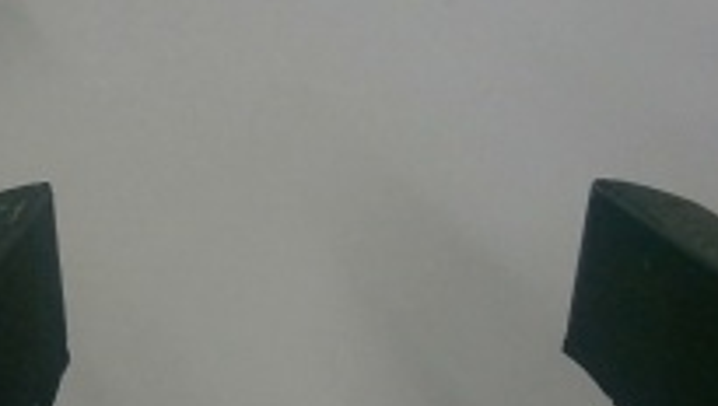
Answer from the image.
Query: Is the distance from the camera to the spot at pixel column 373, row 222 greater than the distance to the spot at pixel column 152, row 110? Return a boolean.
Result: false
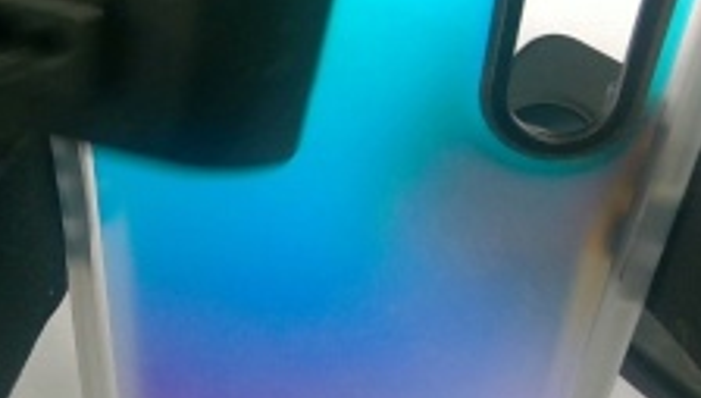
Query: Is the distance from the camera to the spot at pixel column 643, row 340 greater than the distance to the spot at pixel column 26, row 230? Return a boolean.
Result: true
